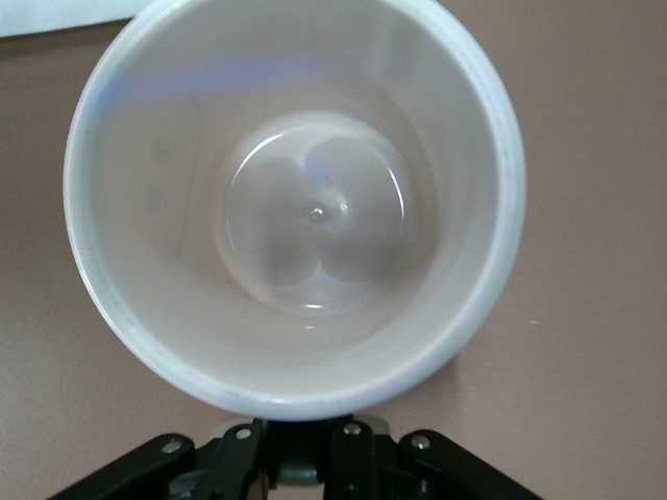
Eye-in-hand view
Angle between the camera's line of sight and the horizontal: 83°
